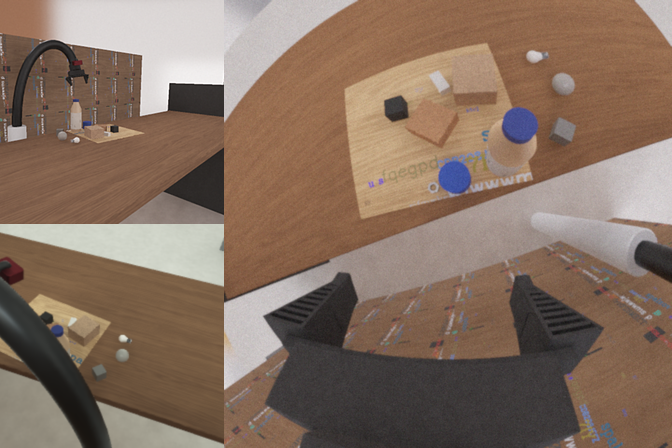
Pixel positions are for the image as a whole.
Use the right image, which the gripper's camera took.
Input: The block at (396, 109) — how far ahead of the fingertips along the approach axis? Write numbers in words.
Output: Two hundred seventy-four millimetres.
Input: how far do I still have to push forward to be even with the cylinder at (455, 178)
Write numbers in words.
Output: Two hundred fifteen millimetres.
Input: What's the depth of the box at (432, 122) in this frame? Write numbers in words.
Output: Three hundred millimetres.
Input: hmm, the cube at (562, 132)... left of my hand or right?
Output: Right.
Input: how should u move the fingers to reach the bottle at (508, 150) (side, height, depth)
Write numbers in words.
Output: Right: sixty-five millimetres, then up: fifty-eight millimetres, then forward: one hundred twenty-one millimetres.
